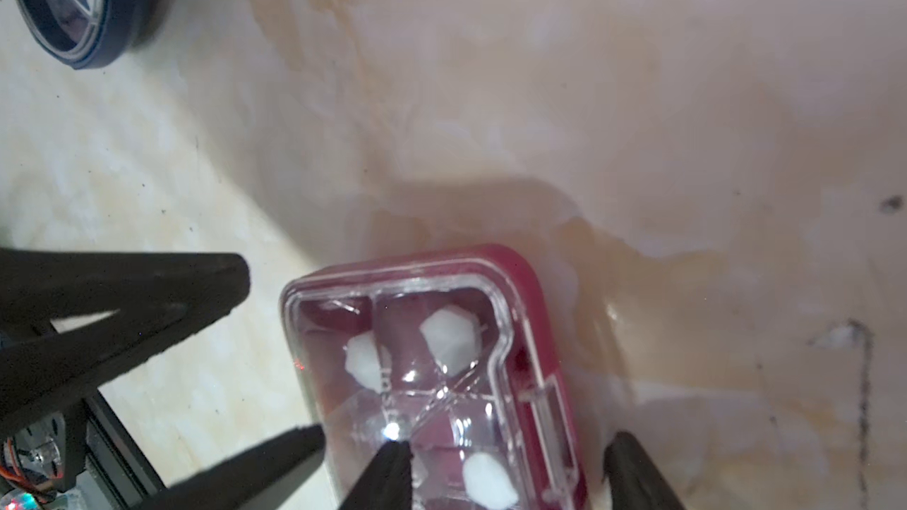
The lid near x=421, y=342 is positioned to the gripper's left.
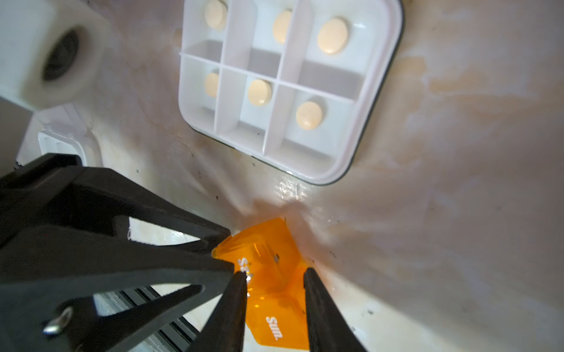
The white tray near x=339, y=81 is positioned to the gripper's right.
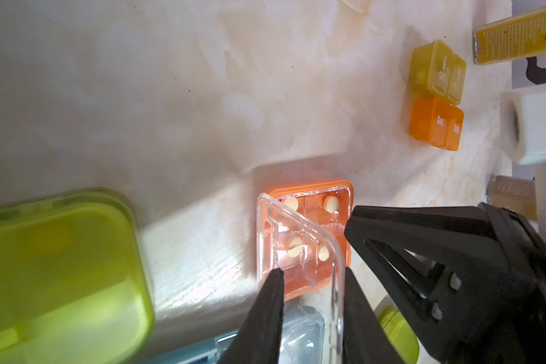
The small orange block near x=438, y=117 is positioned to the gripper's right.
